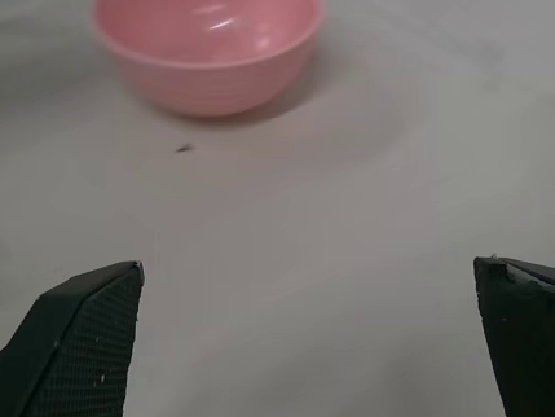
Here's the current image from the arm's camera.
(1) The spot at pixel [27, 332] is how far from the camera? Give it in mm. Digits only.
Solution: 68
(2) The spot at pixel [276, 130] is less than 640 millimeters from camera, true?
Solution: yes
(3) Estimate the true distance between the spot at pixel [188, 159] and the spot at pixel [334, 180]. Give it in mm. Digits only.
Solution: 84
